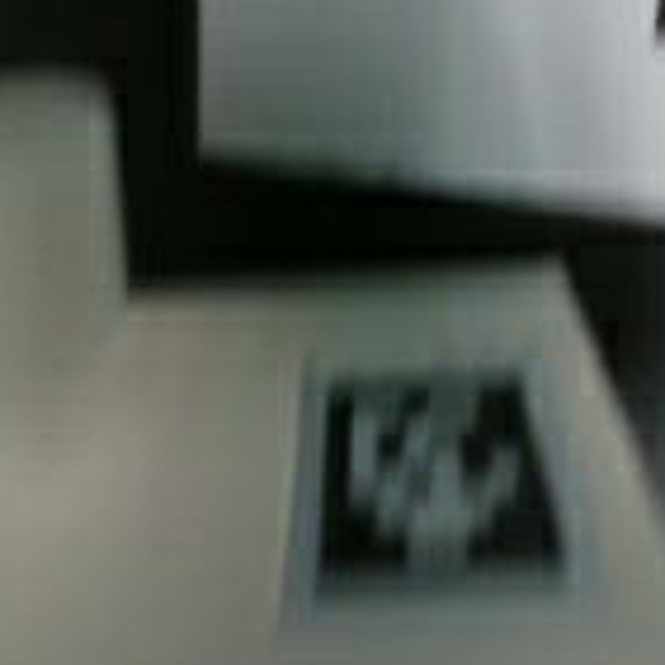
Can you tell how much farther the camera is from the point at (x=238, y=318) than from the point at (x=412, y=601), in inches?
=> 1.1in
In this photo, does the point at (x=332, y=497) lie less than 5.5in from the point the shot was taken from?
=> yep
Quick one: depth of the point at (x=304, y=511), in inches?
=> 2.7in
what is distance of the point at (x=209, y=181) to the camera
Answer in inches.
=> 3.7in
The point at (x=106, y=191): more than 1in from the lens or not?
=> yep
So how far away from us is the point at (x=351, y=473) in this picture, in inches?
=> 2.9in
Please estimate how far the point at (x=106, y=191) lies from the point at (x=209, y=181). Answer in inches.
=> 0.9in
